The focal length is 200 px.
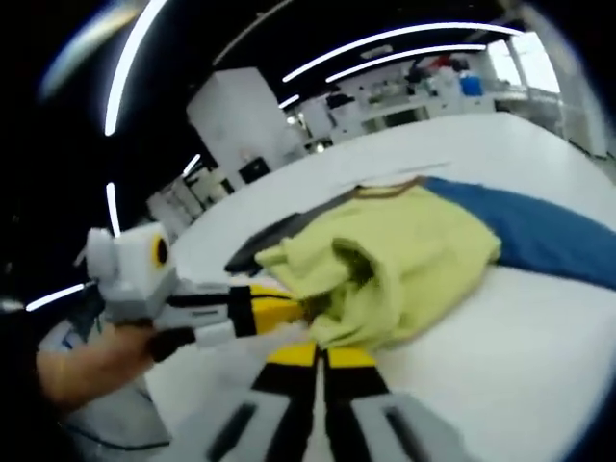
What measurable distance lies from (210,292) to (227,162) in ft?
10.772

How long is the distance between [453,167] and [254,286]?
14.86 inches

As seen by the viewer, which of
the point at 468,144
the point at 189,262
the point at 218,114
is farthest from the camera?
the point at 218,114

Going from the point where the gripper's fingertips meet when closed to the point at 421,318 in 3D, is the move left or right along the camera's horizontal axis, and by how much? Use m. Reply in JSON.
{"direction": "right", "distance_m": 0.072}

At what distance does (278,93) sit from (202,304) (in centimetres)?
569.1

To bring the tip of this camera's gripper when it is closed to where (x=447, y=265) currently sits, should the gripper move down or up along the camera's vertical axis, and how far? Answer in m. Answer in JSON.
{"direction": "up", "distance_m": 0.041}

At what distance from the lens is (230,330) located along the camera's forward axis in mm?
137

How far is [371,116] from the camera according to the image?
1.910m

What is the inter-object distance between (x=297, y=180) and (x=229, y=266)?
0.455 m

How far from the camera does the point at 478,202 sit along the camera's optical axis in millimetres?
192

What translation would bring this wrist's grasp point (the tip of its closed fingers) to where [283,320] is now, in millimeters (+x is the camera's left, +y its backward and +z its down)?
(39, -36, 5)

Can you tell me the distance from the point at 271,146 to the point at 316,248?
112.51 inches

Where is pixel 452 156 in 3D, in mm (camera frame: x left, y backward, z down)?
(-289, -322, -198)

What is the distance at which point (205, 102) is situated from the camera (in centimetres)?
215.6

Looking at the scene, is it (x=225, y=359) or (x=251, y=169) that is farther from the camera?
(x=251, y=169)

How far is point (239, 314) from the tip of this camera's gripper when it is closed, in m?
0.075

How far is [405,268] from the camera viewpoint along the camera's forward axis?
0.562ft

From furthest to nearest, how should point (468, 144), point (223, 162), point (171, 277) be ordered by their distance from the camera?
point (223, 162), point (468, 144), point (171, 277)

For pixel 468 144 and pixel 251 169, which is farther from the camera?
pixel 251 169

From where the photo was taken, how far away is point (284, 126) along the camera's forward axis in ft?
9.238

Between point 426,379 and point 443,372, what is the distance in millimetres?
13

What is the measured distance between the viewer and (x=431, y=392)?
0.306 ft

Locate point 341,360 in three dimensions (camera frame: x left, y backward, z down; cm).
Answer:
(-1.3, -9.2, 5.7)

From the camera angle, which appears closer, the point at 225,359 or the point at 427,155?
the point at 225,359

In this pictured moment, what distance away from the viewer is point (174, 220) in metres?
4.666

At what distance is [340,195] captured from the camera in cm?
39.8

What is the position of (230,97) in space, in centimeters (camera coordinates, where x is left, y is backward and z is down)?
(121.2, -206.4, -215.3)
